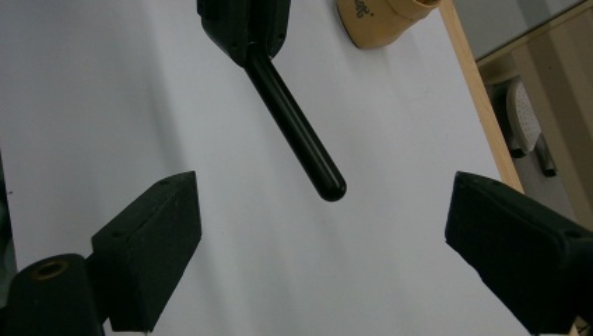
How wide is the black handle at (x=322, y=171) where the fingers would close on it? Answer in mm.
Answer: 11 mm
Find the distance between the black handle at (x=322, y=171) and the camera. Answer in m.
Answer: 0.121 m
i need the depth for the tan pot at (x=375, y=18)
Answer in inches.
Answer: 11.8 in
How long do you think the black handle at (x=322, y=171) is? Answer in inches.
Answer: 2.9 in
